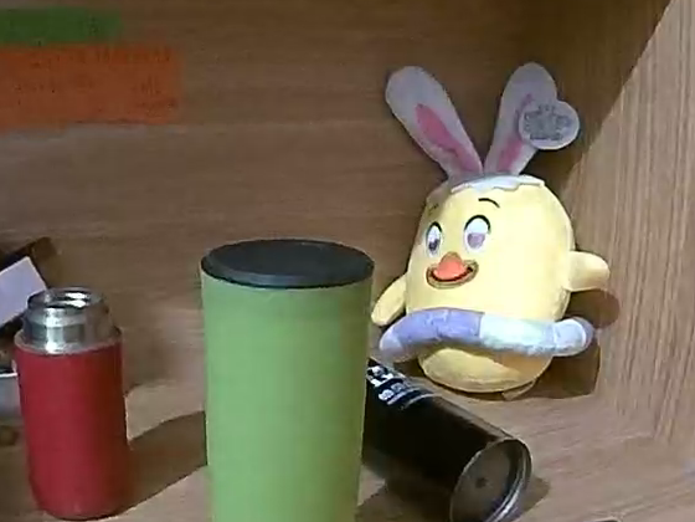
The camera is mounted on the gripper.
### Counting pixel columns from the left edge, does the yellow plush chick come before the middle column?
no

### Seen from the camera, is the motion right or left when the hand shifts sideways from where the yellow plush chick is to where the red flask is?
left

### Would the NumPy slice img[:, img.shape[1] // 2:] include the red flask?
no

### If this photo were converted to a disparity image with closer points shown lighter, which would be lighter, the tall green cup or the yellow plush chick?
the tall green cup

